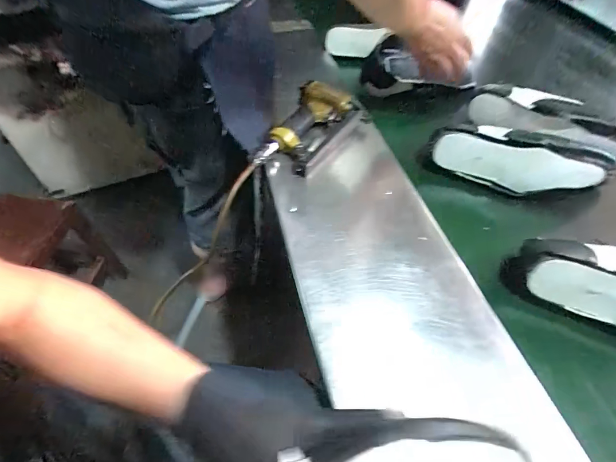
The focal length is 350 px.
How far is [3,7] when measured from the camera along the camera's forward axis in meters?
0.801

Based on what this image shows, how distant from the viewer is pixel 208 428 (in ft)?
1.217

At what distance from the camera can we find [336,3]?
0.516 metres

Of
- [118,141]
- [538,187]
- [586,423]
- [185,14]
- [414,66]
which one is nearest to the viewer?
[586,423]

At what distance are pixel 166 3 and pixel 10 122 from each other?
997 millimetres

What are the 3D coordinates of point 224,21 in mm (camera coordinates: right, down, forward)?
(-125, -314, 518)

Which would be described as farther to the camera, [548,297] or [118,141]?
[118,141]

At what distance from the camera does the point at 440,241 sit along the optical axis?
50.3 cm

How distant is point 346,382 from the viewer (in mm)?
385

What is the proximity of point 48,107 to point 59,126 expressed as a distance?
0.202ft

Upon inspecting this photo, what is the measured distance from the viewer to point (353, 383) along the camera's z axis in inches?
15.17

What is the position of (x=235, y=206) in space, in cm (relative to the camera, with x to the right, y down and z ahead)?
(-14.9, -5.0, 70.1)

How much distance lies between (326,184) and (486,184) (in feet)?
0.886

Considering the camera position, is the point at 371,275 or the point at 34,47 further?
the point at 34,47

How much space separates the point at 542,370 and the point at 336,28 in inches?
30.41

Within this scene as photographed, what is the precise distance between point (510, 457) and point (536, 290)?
26.3 centimetres

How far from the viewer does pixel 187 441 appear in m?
0.366

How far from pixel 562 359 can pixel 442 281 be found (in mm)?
159

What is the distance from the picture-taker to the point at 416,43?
0.624 meters

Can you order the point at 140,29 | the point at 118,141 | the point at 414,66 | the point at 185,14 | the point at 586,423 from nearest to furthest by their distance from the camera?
1. the point at 586,423
2. the point at 185,14
3. the point at 140,29
4. the point at 414,66
5. the point at 118,141

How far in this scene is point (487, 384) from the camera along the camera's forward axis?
1.265 feet

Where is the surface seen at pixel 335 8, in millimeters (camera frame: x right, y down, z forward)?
(41, -343, 541)

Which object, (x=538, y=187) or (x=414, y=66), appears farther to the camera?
(x=414, y=66)
